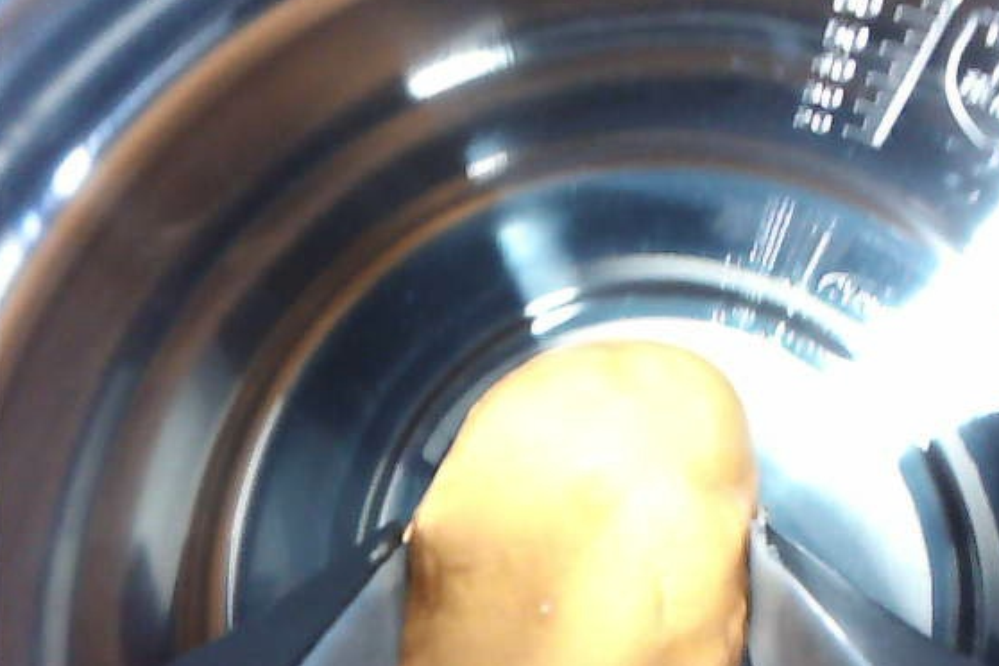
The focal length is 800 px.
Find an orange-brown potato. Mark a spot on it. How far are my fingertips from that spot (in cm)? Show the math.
Where the fingertips would meet: pixel (576, 543), depth ≈ 13.4 cm
Orange-brown potato: pixel (589, 534), depth ≈ 12.4 cm
Forward = object depth - fingertip depth = 12.4 - 13.4 = -1.0 cm
Right of the fingertips ≈ 0.2 cm
Down from the fingertips ≈ -0.3 cm
Straight-line distance = √(forward² + right² + down²) = √((-1.0)² + 0.2² + (-0.3)²) = 1.1 cm
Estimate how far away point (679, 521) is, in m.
0.125
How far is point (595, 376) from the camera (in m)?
0.135
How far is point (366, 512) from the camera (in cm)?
18.6
